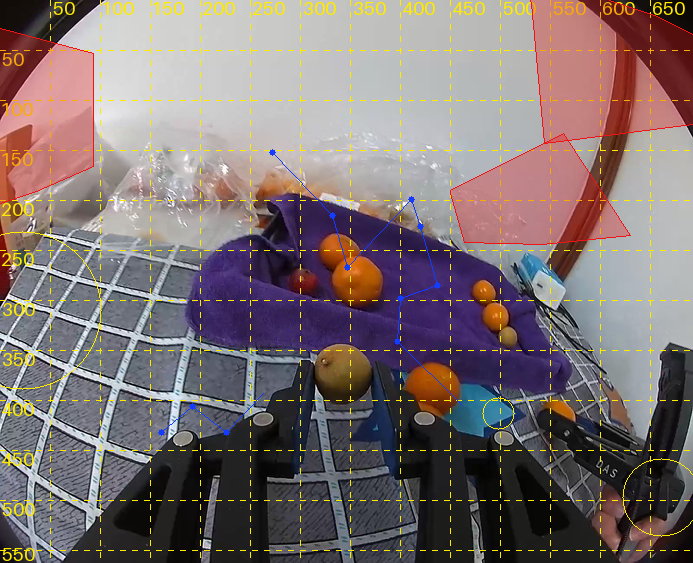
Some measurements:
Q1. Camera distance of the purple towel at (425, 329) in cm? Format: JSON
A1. {"answer_cm": 17.9}

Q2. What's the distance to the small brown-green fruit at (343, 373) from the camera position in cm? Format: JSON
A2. {"answer_cm": 10.9}

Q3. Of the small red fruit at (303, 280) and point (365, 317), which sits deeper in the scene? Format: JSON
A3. {"answer": "small red fruit at (303, 280)"}

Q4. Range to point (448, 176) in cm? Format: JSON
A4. {"answer_cm": 41.9}

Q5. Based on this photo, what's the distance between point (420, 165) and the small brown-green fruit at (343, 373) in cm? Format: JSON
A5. {"answer_cm": 32.8}

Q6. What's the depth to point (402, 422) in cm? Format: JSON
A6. {"answer_cm": 7.7}

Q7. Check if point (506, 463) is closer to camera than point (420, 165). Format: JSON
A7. {"answer": true}

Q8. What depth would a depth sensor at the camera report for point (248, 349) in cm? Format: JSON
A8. {"answer_cm": 16.4}

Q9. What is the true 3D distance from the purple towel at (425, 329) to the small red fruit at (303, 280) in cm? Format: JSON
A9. {"answer_cm": 9.9}

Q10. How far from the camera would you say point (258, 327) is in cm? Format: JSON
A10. {"answer_cm": 16.3}

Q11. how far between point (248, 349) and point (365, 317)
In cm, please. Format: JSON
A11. {"answer_cm": 7.9}

